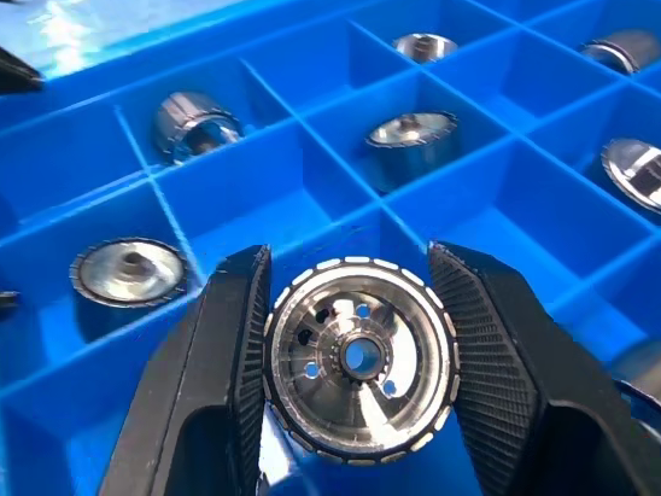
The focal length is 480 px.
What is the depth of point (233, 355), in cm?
6.5
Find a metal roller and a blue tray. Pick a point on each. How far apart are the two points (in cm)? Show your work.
Metal roller: at (363, 380), depth: about 8.1 cm
Blue tray: at (17, 418), depth: about 11.7 cm
Difference in the image plane: about 8.4 cm
Depth difference = 11.7 - 8.1 = 3.6 cm
Total distance = sqrt(difference in the image plane^2 + depth difference^2) = sqrt(8.4^2 + 3.6^2) = 9.1 cm
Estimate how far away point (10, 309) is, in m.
0.129
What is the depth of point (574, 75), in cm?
18.7
